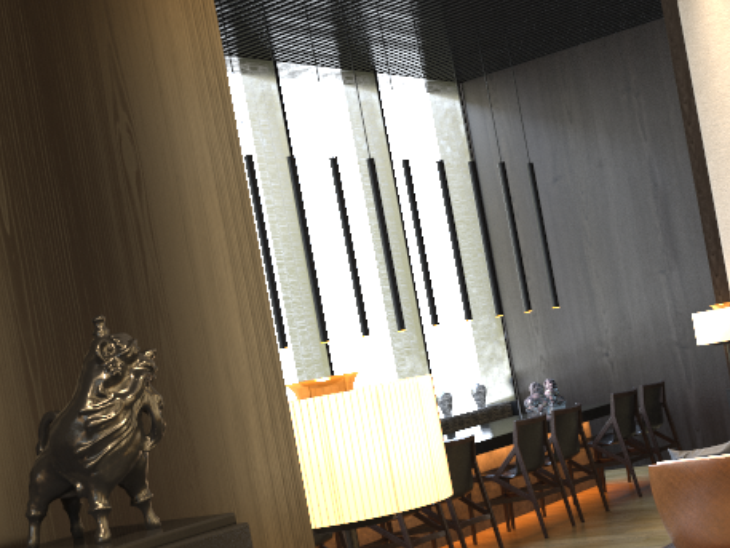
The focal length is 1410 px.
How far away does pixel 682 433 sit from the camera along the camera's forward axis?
13026 millimetres

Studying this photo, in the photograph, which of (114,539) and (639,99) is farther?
(639,99)

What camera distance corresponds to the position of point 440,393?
13.1 metres

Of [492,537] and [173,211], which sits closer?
[173,211]

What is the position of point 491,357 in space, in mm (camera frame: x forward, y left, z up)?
(13775, -1215, -811)

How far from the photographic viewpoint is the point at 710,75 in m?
9.69

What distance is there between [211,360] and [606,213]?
11631 millimetres

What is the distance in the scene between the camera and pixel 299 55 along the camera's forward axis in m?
11.6

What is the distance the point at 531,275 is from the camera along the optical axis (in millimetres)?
13800

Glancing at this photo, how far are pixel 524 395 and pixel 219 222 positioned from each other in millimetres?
11999

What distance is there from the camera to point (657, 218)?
13089 mm

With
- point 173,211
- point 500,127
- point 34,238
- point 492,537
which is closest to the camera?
point 34,238

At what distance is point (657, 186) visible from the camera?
42.9 feet

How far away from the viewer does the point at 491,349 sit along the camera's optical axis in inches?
552

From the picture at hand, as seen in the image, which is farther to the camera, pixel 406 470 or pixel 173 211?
pixel 406 470

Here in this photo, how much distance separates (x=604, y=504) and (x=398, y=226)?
3475 millimetres

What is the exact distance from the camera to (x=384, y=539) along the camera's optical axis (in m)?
8.85

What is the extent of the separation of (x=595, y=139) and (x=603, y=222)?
765 mm

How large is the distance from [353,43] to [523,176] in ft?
9.50

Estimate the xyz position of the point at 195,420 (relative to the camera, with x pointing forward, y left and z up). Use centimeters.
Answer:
(195, 24, -20)

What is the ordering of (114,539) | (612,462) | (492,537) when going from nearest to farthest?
(114,539)
(492,537)
(612,462)

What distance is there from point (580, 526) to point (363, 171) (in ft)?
13.2

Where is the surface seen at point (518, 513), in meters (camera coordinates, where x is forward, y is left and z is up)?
(11.07, -1.20, -1.88)
